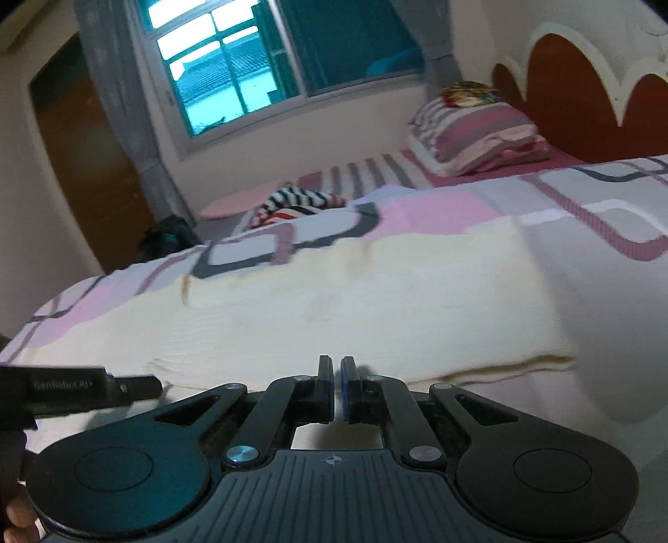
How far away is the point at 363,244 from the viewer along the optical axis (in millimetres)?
297

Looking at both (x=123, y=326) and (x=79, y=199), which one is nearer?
(x=123, y=326)

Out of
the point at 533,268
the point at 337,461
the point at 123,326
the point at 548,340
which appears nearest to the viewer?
the point at 337,461

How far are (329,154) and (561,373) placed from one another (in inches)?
72.22

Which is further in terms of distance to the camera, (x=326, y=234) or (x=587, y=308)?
(x=326, y=234)

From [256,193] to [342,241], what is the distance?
154.4cm

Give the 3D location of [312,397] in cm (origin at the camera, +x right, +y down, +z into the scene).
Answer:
(-0.7, 3.4, 9.4)

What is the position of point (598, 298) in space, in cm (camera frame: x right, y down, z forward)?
(18.2, 0.7, 15.7)

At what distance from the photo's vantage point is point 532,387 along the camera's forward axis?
132 mm

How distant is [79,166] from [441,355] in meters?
2.624

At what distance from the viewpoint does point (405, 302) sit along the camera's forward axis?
21.6 cm

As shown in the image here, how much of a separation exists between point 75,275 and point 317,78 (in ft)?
7.798

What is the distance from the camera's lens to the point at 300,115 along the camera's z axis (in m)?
1.624

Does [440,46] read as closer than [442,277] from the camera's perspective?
No

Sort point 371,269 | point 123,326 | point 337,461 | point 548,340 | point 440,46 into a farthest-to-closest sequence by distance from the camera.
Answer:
point 440,46 → point 123,326 → point 371,269 → point 548,340 → point 337,461

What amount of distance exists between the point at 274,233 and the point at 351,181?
44.44 inches

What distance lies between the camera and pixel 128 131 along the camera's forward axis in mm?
1444

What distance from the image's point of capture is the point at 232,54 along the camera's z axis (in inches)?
57.56

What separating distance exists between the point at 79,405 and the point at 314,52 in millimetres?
1987

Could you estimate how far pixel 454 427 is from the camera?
0.220ft

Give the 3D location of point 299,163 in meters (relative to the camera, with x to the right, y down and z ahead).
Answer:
(-0.211, -0.762, 1.777)

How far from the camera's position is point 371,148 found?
1.724 m

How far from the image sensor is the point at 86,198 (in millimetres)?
1755
